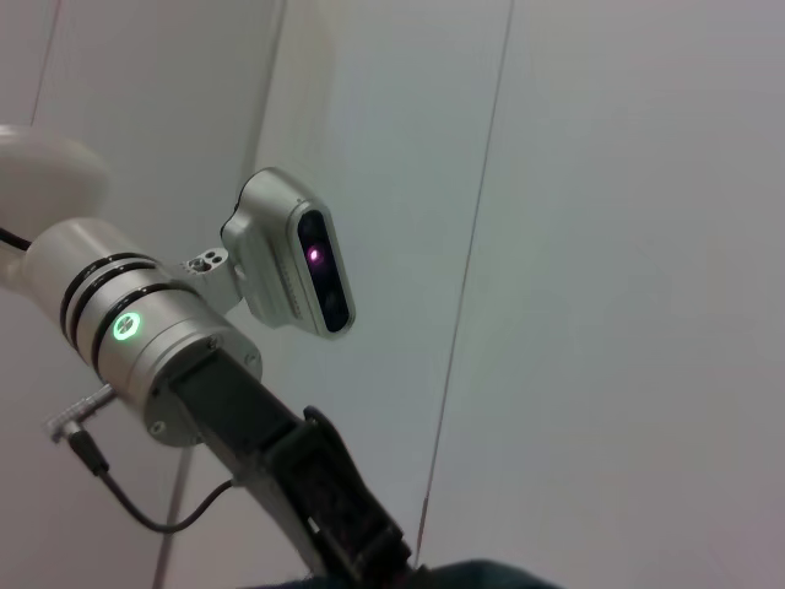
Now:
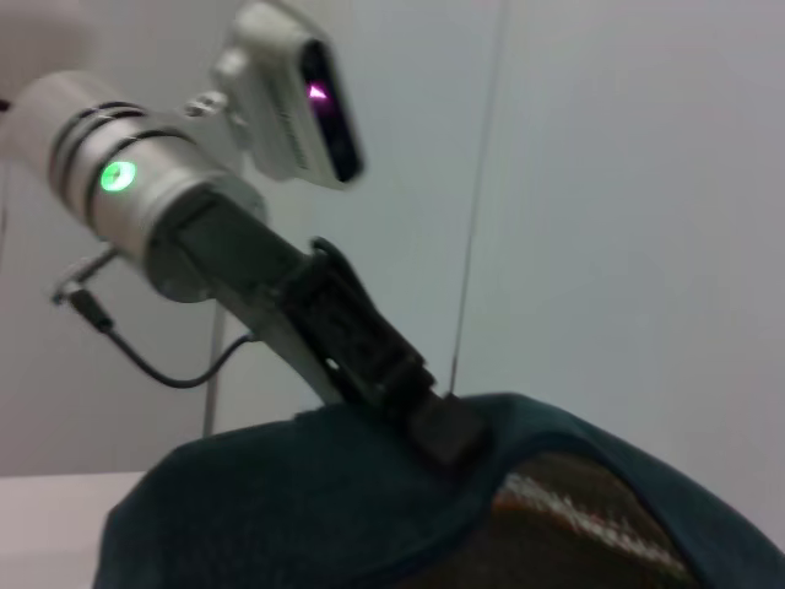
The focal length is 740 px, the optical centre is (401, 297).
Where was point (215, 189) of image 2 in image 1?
[216, 345]
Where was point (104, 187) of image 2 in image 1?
[115, 335]
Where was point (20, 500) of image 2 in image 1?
out of view
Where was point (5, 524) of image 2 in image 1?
out of view
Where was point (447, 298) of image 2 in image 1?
[422, 439]
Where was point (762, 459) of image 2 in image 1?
out of view
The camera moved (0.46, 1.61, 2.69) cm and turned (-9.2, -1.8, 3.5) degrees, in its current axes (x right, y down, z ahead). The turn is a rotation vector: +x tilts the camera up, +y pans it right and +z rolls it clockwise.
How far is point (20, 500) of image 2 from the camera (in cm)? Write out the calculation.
Same point in image 1: out of view, so can't triangulate
Estimated depth ~ 57.7 cm
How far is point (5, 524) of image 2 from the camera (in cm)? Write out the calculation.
Same point in image 1: out of view, so can't triangulate
Estimated depth ~ 54.3 cm
